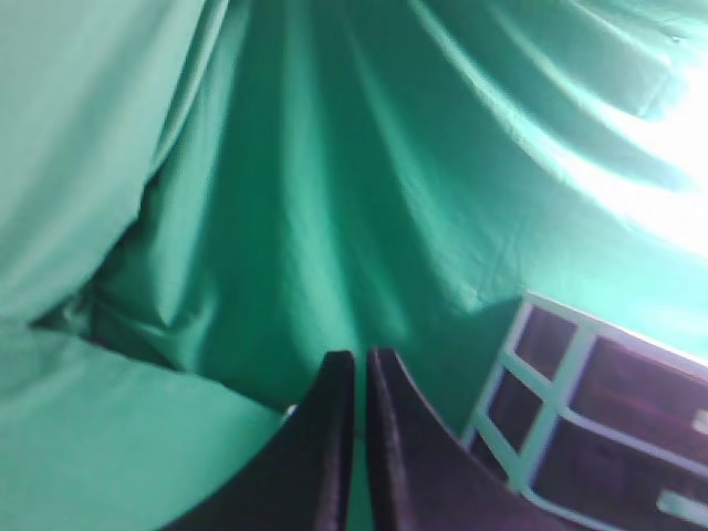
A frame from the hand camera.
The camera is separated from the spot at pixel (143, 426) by 601 mm.
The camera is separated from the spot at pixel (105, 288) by 765 mm.
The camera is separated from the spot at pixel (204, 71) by 727 mm.
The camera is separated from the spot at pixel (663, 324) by 791 mm.
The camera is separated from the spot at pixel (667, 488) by 561 mm.
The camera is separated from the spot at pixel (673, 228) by 774 mm.
